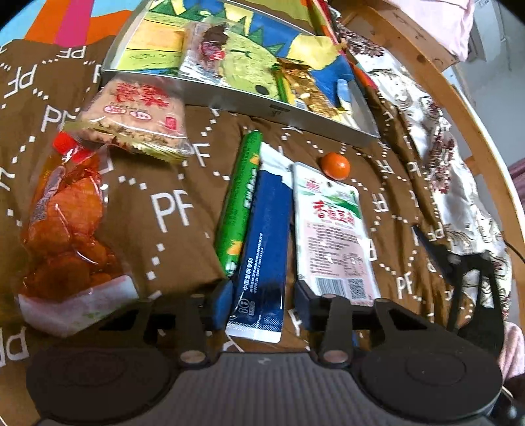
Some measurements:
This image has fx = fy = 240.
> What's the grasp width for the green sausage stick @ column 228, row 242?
about 0.7 in
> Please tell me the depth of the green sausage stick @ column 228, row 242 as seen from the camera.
about 6.6 in
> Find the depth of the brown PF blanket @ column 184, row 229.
about 5.9 in
